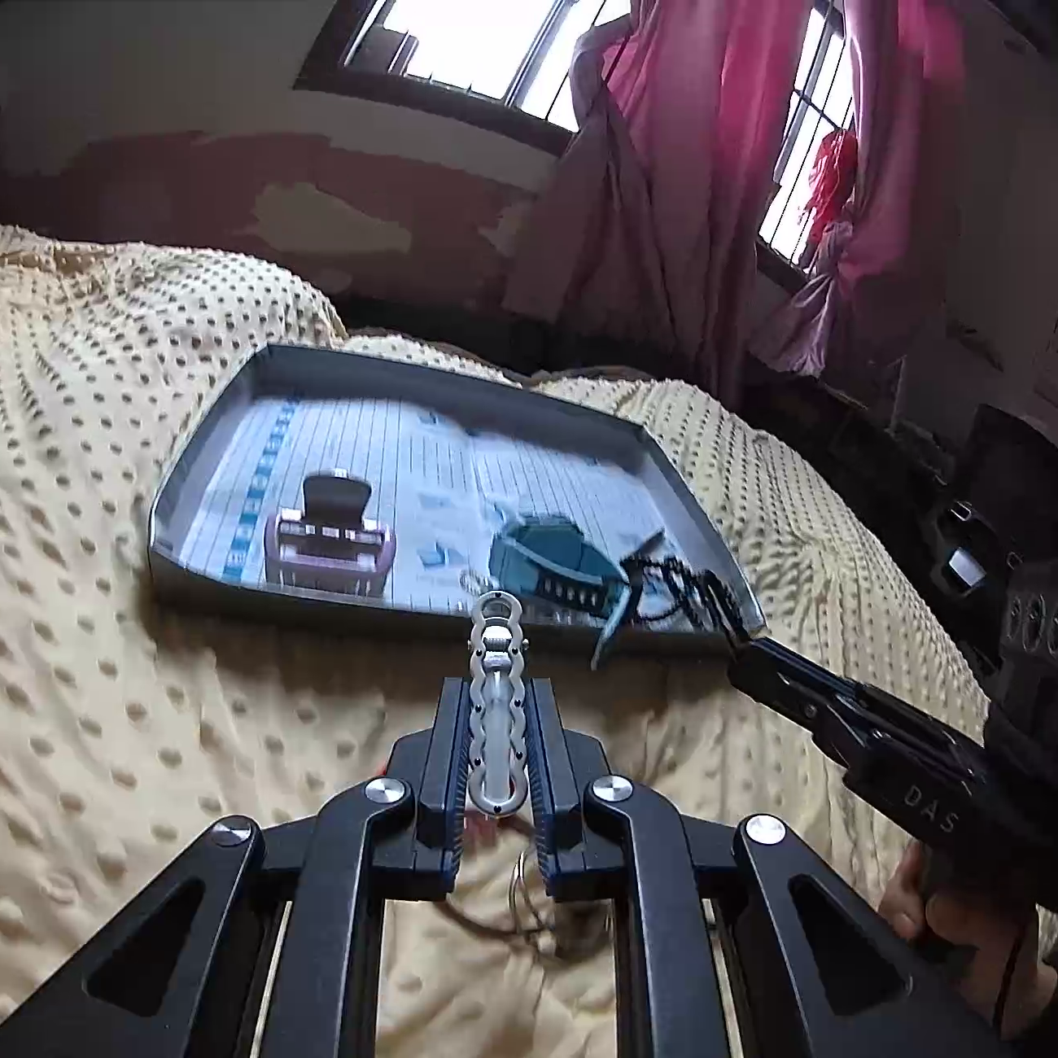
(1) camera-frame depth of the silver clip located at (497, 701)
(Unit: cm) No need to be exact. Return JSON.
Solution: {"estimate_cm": 11}
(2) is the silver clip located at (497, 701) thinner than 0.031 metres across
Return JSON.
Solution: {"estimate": true}
